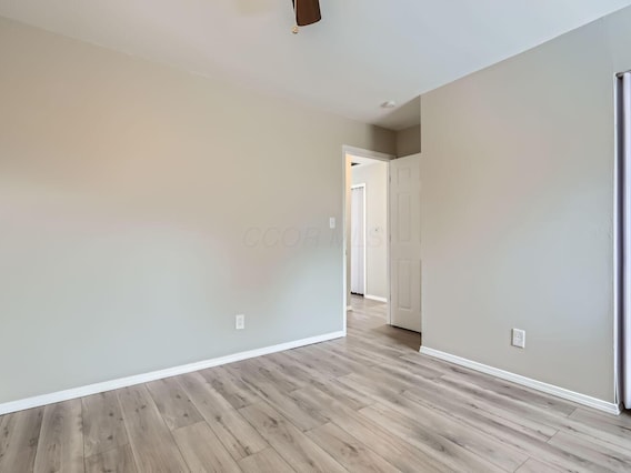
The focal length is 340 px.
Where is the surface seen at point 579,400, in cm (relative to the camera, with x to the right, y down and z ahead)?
(174, 108, 224)

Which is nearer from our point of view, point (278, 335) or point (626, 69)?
point (626, 69)

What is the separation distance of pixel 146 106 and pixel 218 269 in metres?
1.42

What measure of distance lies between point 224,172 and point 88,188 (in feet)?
3.39

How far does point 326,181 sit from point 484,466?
9.05ft

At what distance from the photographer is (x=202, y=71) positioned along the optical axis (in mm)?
2769

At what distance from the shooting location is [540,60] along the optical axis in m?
2.43

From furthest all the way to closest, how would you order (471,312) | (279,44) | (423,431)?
(471,312)
(279,44)
(423,431)

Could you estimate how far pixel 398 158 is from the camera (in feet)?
14.1

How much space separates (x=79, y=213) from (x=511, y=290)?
3224 mm

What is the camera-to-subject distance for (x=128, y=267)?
2507 millimetres

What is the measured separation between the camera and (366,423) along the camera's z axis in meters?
1.99

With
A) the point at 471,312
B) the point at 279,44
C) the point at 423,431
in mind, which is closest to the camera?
the point at 423,431

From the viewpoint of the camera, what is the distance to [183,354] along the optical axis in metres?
2.75

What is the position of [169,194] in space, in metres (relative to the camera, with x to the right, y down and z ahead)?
(-1.17, -0.33, 2.68)

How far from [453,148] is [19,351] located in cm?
357

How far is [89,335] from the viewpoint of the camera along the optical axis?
2356mm

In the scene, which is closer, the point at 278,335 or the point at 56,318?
the point at 56,318

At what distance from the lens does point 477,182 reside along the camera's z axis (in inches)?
111

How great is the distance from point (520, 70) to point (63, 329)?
3.77 m

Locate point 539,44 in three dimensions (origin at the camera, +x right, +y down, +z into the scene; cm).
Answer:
(160, -137, 241)

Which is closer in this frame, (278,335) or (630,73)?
(630,73)

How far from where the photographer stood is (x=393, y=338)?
373cm
